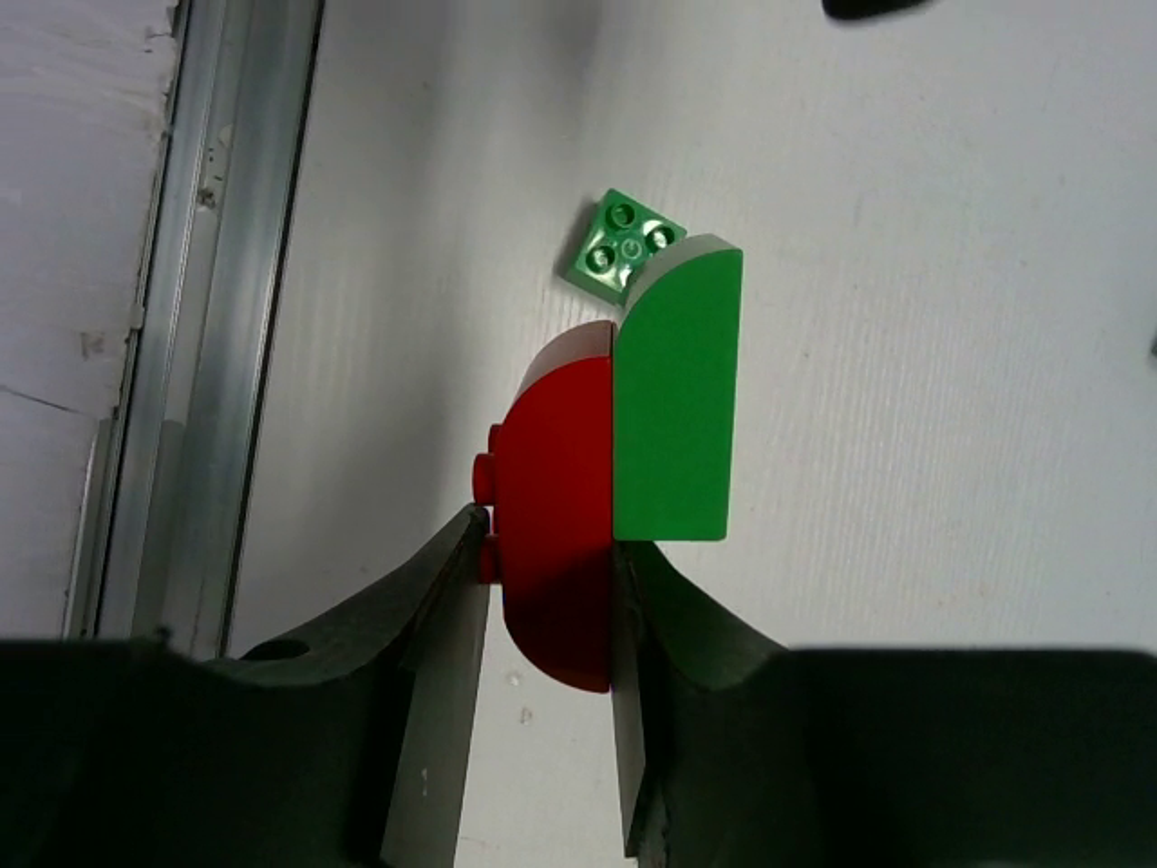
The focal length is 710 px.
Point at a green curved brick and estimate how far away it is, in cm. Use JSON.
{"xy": [678, 400], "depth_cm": 10.9}
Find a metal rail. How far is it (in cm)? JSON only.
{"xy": [201, 272], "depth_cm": 24.0}
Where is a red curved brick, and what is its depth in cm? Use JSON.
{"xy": [563, 516], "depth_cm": 11.7}
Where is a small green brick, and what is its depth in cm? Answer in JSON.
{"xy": [624, 245], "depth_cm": 24.5}
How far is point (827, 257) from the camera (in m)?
0.282
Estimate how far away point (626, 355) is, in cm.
10.8
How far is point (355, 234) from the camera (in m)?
0.245
